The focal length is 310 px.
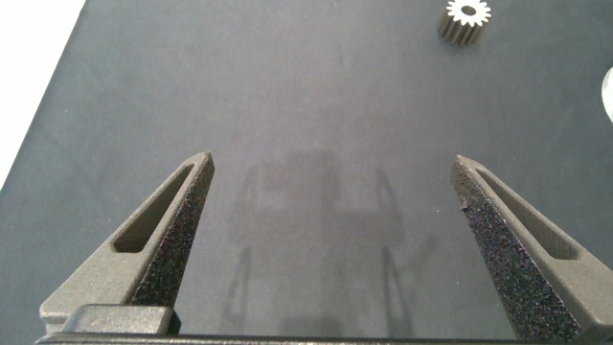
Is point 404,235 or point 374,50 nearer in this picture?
point 404,235

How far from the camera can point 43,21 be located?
327mm

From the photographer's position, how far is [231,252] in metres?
0.230

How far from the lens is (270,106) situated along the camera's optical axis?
0.283 meters

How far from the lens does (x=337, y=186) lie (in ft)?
0.826

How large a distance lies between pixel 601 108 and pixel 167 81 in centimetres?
40.1

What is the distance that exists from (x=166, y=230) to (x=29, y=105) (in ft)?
1.004

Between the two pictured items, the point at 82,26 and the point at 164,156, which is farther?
the point at 82,26

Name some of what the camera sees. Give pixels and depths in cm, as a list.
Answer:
- dark mat (316,114): 28.0 cm

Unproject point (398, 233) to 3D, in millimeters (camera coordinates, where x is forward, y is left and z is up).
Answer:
(236, -70, -47)

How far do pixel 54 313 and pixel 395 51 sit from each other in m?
0.322

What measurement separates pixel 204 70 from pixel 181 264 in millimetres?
251

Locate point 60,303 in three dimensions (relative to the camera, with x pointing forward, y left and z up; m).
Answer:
(0.064, 0.051, -0.027)

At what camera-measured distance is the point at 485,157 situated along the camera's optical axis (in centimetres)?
26.1

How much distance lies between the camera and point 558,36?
317 millimetres

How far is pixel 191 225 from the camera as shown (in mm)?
100

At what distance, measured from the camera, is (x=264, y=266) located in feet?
0.742

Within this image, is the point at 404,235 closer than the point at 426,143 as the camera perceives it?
Yes
